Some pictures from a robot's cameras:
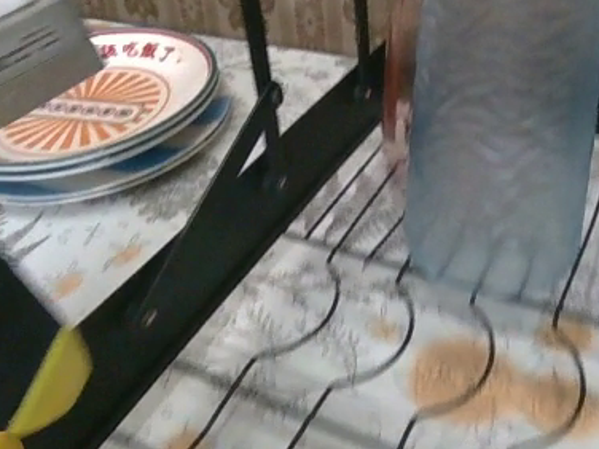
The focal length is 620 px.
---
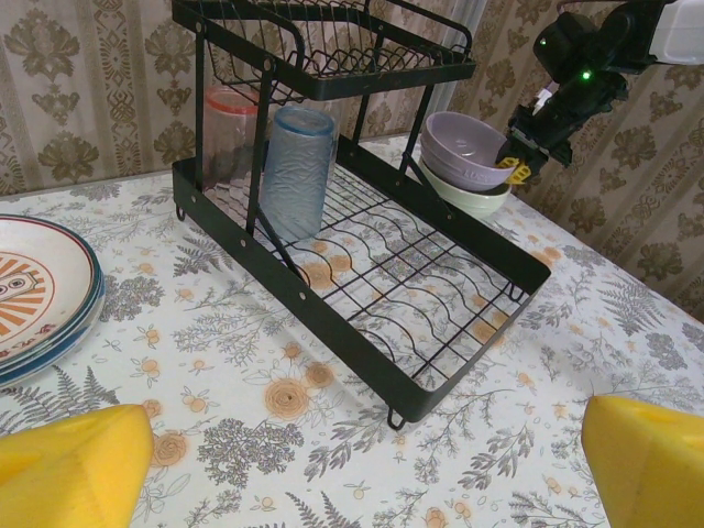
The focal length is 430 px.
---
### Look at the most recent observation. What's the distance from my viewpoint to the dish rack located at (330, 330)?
Around 404 millimetres

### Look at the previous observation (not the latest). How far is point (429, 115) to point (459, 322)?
Around 100 millimetres

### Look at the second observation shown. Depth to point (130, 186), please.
Around 575 millimetres

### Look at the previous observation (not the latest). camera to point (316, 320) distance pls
Around 305 millimetres

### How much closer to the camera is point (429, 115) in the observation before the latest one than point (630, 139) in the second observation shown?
436 millimetres

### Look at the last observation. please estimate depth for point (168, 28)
Around 537 millimetres

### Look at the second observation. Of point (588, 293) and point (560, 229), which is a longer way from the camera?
Point (560, 229)

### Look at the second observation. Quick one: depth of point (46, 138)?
Around 527 millimetres

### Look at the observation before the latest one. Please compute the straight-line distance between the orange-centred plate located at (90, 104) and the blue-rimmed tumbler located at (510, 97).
Around 328 millimetres

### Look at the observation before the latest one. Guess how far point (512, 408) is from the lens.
Around 254 millimetres

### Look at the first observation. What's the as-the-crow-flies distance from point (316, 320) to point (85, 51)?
Around 174 millimetres

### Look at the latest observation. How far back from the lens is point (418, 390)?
Around 350 millimetres

